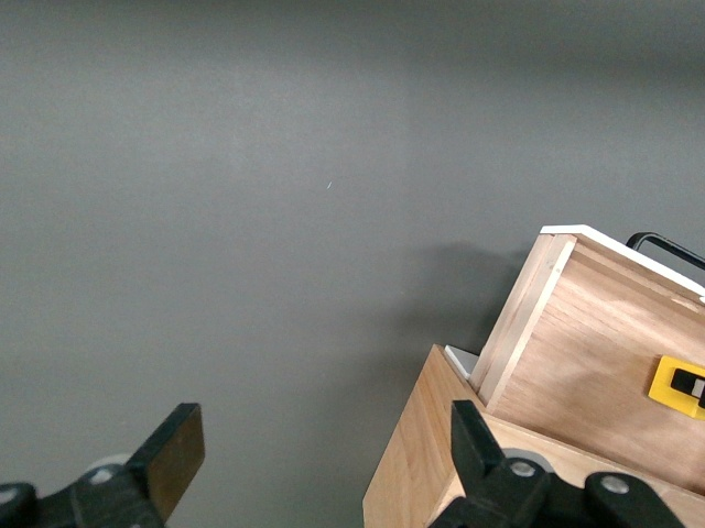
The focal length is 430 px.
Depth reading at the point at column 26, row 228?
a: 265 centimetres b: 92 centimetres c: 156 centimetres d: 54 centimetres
d
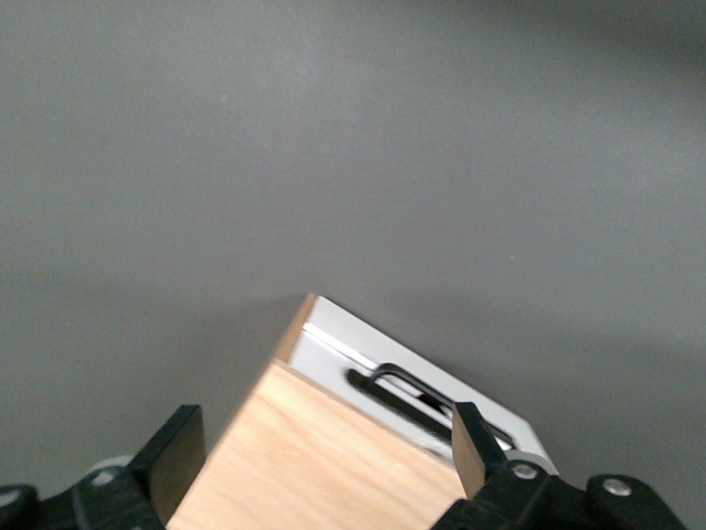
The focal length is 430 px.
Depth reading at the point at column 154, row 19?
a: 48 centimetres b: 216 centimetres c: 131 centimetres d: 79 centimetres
a
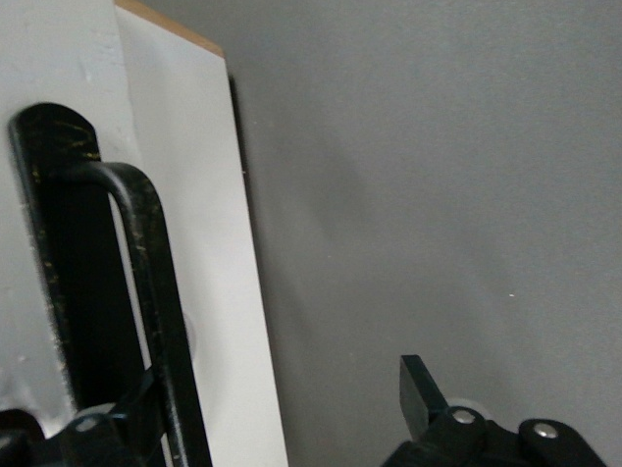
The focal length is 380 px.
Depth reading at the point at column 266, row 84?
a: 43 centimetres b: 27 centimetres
b
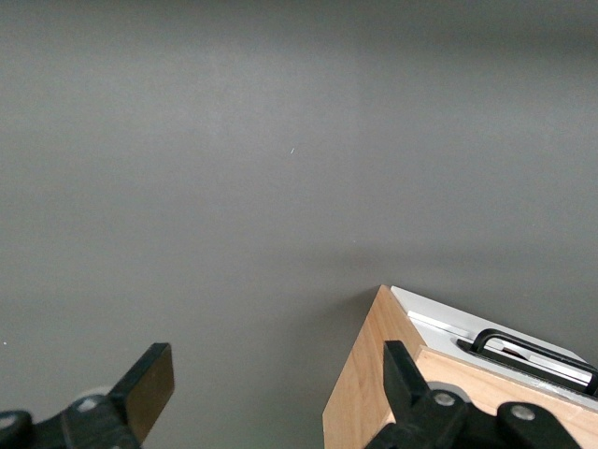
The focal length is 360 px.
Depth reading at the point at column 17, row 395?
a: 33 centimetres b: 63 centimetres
b
